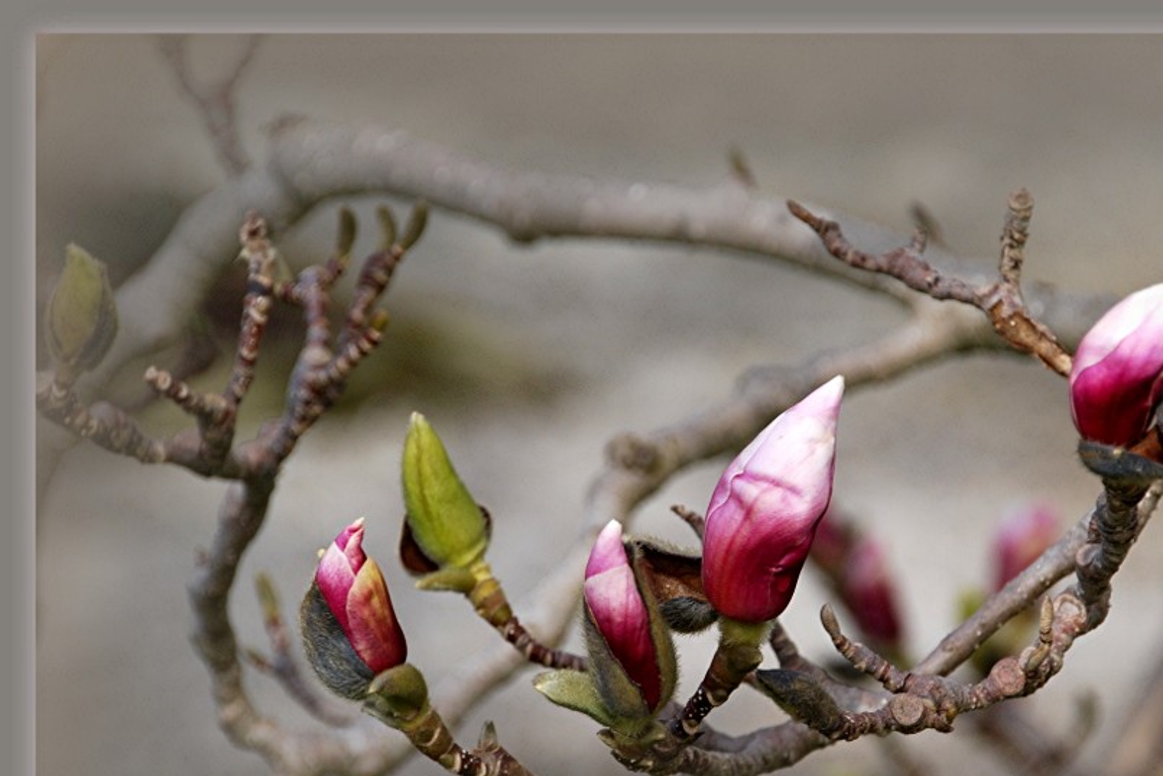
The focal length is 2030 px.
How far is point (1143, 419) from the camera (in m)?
0.410
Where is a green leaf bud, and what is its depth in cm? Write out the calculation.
Position in the image: (439, 503)
Opposite edges: (412, 414), (464, 570)
Apparent size = sqrt((464 - 412)^2 + (570 - 414)^2) = 164 px
Physical size: about 3.8 cm
Depth = focal length * physical size / apparent size = 2030 * 3.8 / 164 = 47.0 cm
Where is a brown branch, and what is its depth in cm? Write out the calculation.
Position in the image: (958, 288)
Opposite edges: (788, 207), (1071, 357)
Apparent size = sqrt((1071 - 788)^2 + (357 - 207)^2) = 320 px
Physical size: about 7.7 cm
Depth = focal length * physical size / apparent size = 2030 * 7.7 / 320 = 48.8 cm
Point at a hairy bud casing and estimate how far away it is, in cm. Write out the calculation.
Position in the image: (350, 619)
Opposite edges: (346, 528), (354, 700)
Apparent size = sqrt((354 - 346)^2 + (700 - 528)^2) = 172 px
Physical size: about 3.8 cm
Depth = focal length * physical size / apparent size = 2030 * 3.8 / 172 = 44.8 cm
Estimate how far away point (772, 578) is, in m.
0.430
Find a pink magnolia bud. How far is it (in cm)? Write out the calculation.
Position in the image: (772, 509)
Opposite edges: (728, 616), (838, 376)
Apparent size = sqrt((838 - 728)^2 + (616 - 376)^2) = 264 px
Physical size: about 5.5 cm
Depth = focal length * physical size / apparent size = 2030 * 5.5 / 264 = 42.3 cm
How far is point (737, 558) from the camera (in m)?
0.427
